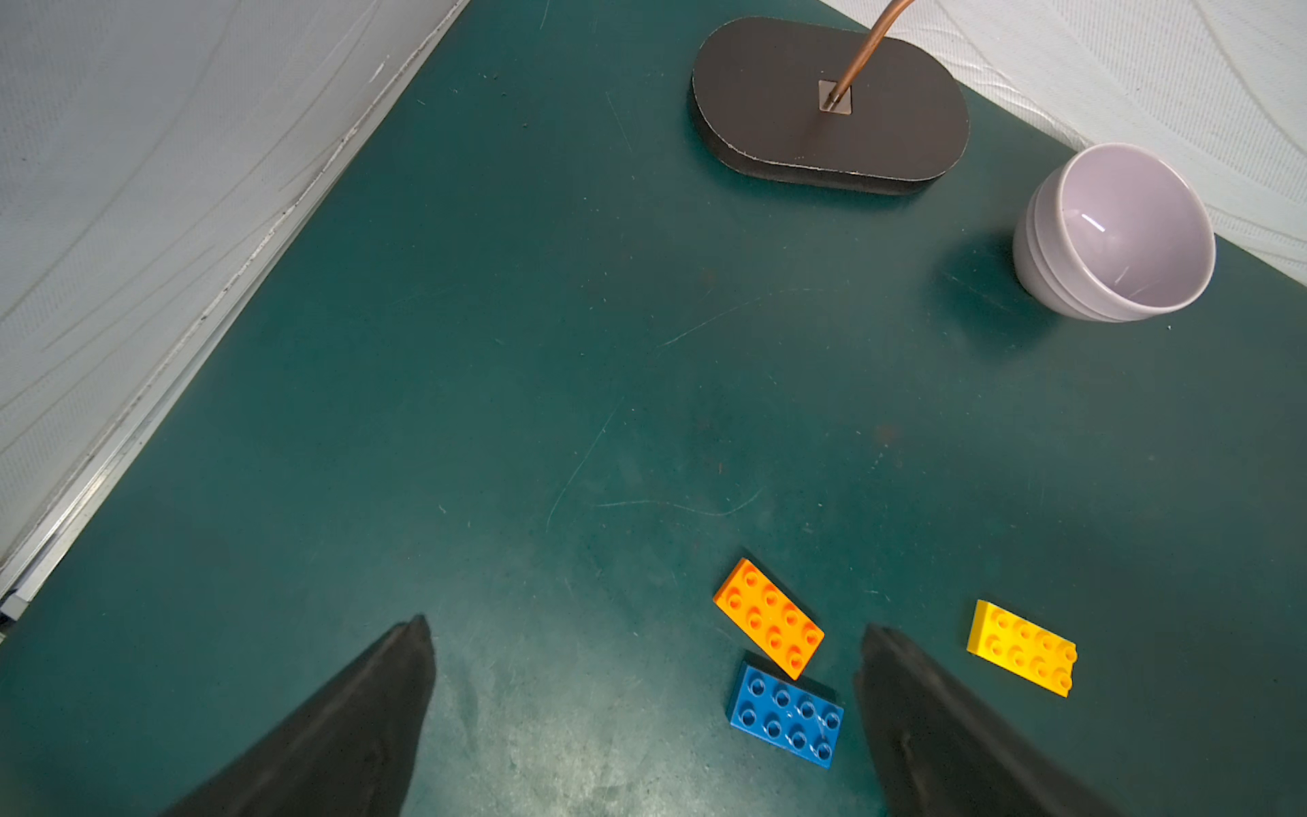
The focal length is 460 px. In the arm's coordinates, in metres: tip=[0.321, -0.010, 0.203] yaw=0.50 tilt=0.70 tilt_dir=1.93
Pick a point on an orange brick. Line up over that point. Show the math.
Orange brick: at (764, 614)
Where the gripper would land: (612, 561)
Error right in the picture ≈ 0.095 m
Error up in the picture ≈ -0.030 m
Picture right, in the arm's axes = (cos(yaw), sin(yaw)) = (cos(0.50), sin(0.50)) = (0.878, 0.479)
Picture up, in the arm's axes = (-sin(yaw), cos(yaw)) = (-0.479, 0.878)
Move = error right × picture right + error up × picture up = 0.095 × (0.878, 0.479) + (-0.030) × (-0.479, 0.878) = (0.098, 0.019) m
New position = tip + move = (0.321, -0.010) + (0.098, 0.019) = (0.419, 0.009) m
Distance to move = √(0.098² + 0.019²) = 0.100 m
Lined up before the move (within 0.02 m)? 0.100 ≥ 0.02, so no
